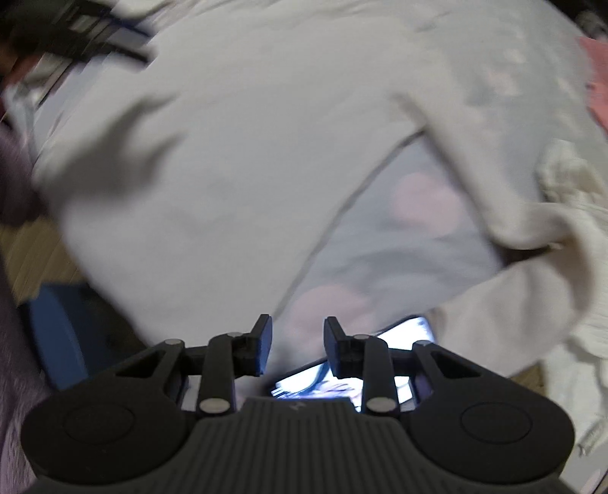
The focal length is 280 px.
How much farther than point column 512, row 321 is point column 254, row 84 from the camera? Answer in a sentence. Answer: Point column 254, row 84 sits 9.2 centimeters further back.
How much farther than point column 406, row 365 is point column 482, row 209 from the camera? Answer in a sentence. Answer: Point column 482, row 209 sits 17.3 centimeters further back.
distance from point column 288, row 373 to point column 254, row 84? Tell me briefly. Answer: Close to 30.9 centimeters.
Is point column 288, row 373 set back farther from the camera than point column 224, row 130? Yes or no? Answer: No
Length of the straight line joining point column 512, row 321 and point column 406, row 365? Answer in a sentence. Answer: It comes to 18.5 centimeters.
